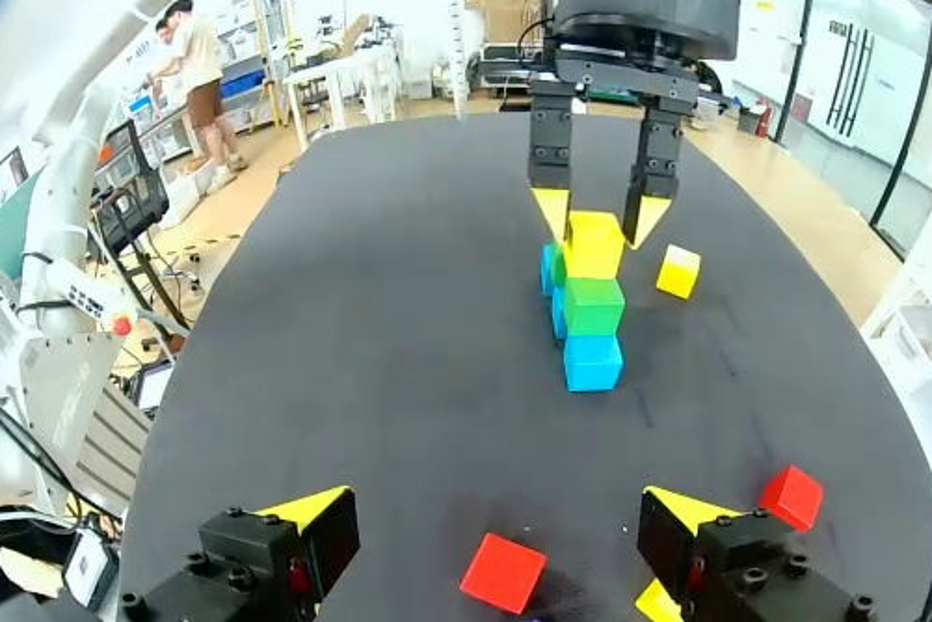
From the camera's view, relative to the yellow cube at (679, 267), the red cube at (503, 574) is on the left.
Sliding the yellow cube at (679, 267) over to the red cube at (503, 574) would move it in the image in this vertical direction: down.
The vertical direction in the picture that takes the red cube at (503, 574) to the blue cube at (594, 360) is up.
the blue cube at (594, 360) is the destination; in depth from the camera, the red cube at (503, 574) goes farther
